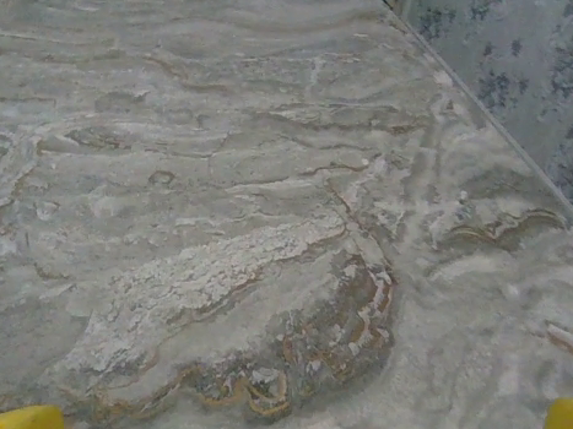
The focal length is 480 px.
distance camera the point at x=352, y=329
Its depth is about 22.4 centimetres.
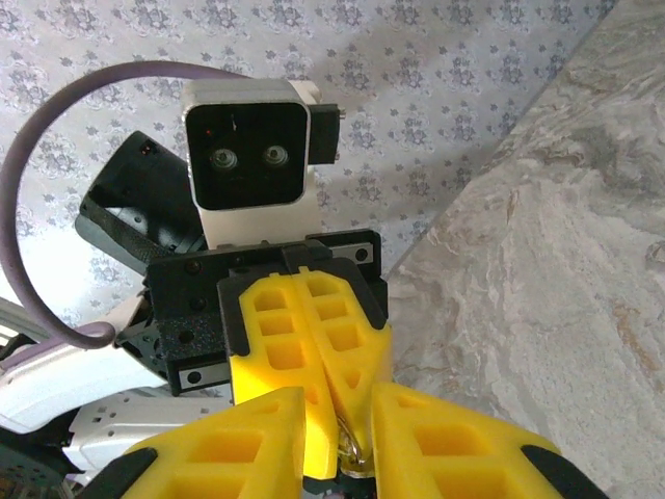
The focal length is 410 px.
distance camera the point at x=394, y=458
Its depth is about 6.3 centimetres.
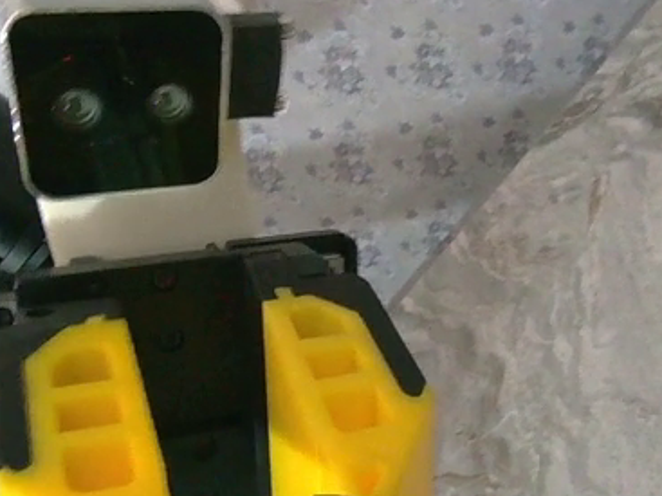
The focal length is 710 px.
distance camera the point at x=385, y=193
Its depth is about 69.5 centimetres.
